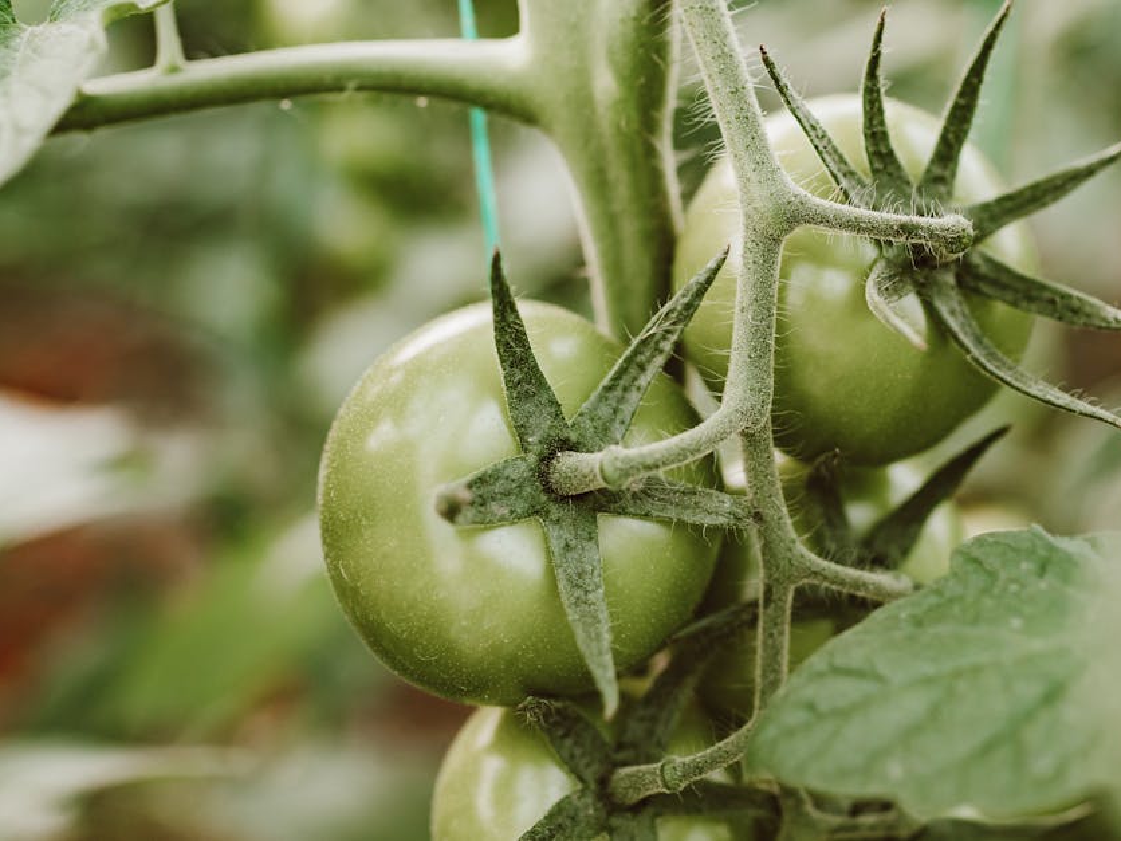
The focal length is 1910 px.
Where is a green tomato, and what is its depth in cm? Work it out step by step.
Pixel: (506, 569)
Endpoints: (386, 353), (589, 686)
Apparent size = √((589 - 386)² + (686 - 353)²) = 390 px
Actual size ≈ 5.9 cm
Distance = focal length × actual size / apparent size = 1910 × 5.9 / 390 = 28.9 cm
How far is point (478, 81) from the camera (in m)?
0.327
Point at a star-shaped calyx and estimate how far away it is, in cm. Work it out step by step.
Pixel: (581, 435)
Endpoints: (498, 255), (606, 712)
Apparent size = √((606 - 498)² + (712 - 255)²) = 470 px
Actual size ≈ 6.8 cm
Distance = focal length × actual size / apparent size = 1910 × 6.8 / 470 = 27.6 cm
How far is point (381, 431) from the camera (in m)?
0.290
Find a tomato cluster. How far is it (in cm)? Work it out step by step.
Pixel: (646, 562)
Endpoints: (377, 653), (1014, 227)
Apparent size = √((1014 - 377)² + (653 - 227)²) = 766 px
Actual size ≈ 11.9 cm
Distance = focal length × actual size / apparent size = 1910 × 11.9 / 766 = 29.7 cm
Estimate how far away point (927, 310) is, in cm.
30.3
